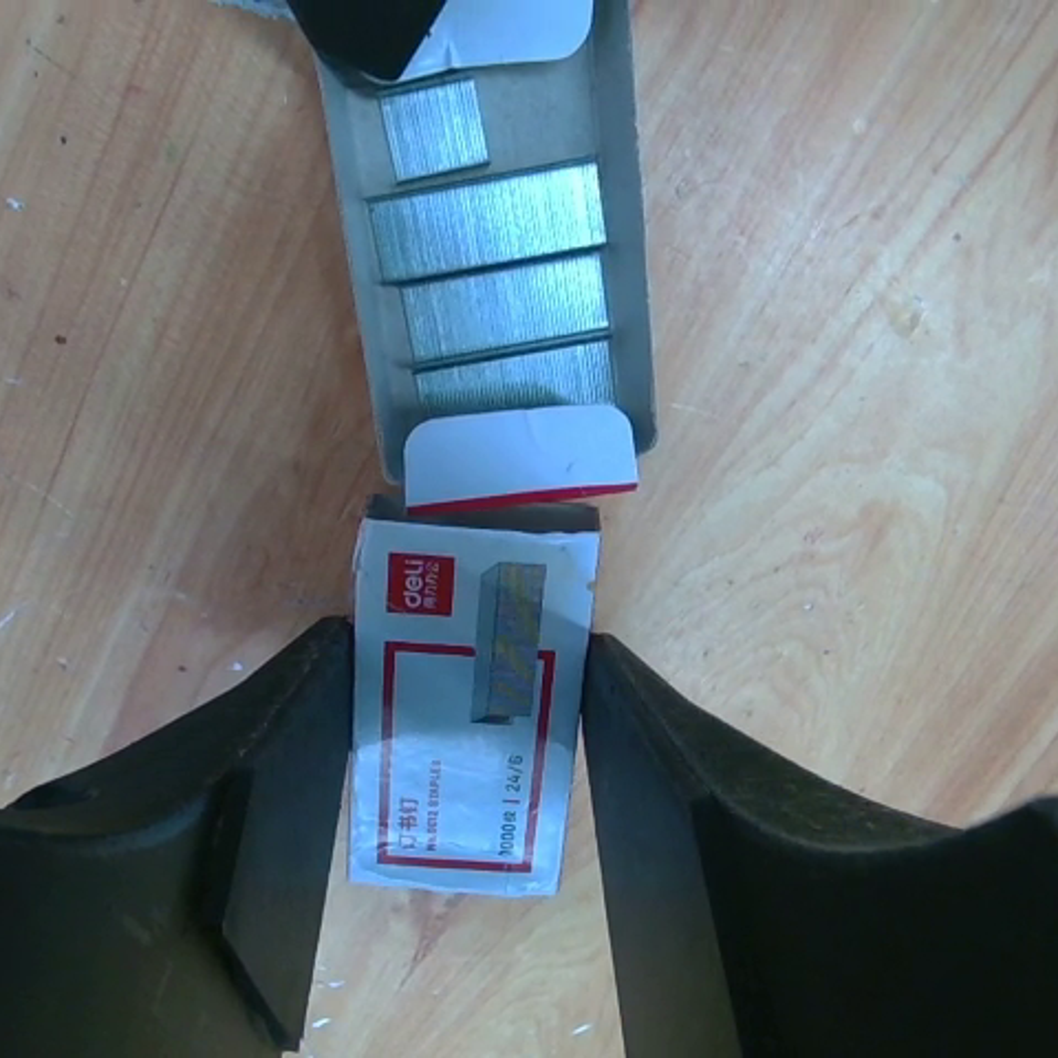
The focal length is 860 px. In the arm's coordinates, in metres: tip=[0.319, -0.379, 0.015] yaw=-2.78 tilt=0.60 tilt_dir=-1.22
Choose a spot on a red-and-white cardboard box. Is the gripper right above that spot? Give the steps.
Red-and-white cardboard box: pixel (477, 594)
Where the gripper would land: (463, 643)
Error right in the image ≈ 0.002 m
Error up in the image ≈ 0.014 m
Image right, in the arm's axes = (cos(yaw), sin(yaw)) = (cos(-2.78), sin(-2.78)) = (-0.935, -0.354)
Image up, in the arm's axes = (-sin(yaw), cos(yaw)) = (0.354, -0.935)
Move = error right * image right + error up * image up = 0.002 * (-0.935, -0.354) + 0.014 * (0.354, -0.935) = (0.003, -0.014) m
New position = tip + move = (0.319, -0.379) + (0.003, -0.014) = (0.322, -0.393) m
Length of the move = sqrt(0.003^2 + (-0.014)^2) = 0.014 m
Lined up (within 0.02 m)? 0.014 < 0.02, so yes
